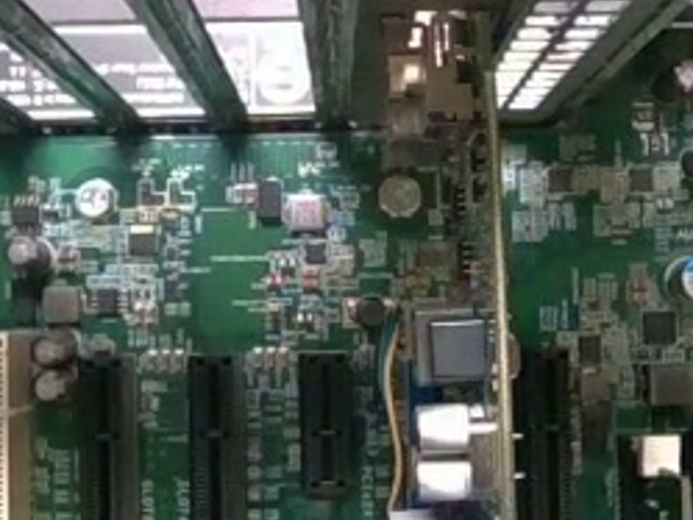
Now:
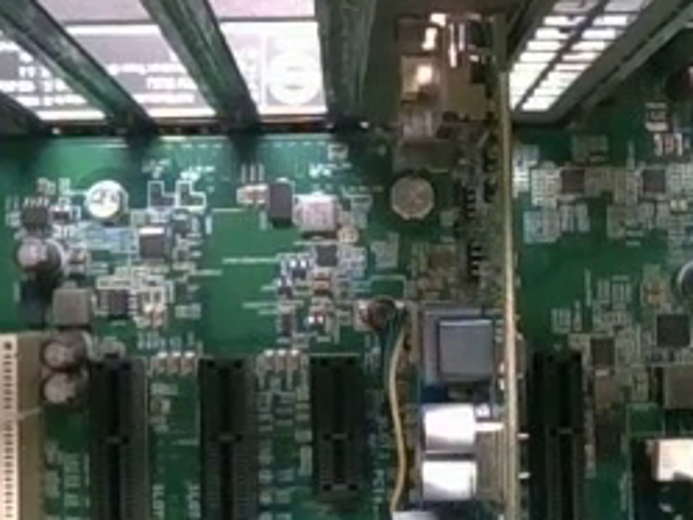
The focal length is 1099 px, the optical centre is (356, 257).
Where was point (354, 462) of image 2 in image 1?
[343, 459]
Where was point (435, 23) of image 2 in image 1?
[420, 22]
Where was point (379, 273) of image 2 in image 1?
[368, 272]
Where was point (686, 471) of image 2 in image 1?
[671, 467]
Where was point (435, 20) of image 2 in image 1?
[420, 20]
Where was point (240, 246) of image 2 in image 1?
[229, 244]
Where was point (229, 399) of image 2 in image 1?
[218, 395]
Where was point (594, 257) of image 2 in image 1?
[581, 255]
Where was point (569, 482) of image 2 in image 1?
[555, 478]
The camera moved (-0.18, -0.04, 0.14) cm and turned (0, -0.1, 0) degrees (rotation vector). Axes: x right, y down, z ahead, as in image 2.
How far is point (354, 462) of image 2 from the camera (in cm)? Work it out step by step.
Match in image 1: (343, 459)
Lens distortion: small
With the camera's turn undone = (343, 459) rotated by (0, 0.1, 0) degrees = (345, 459)
Disparity in x = 345 - 354 = -9 px, too small to triangulate
Estimated depth ≈ 20.4 cm
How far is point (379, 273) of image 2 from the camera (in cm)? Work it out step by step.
Match in image 1: (368, 272)
Lens distortion: small
With the camera's turn undone = (368, 272) rotated by (0, 0.1, 0) degrees = (370, 272)
Disparity in x = 370 - 379 = -9 px, too small to triangulate
Estimated depth ≈ 21.0 cm
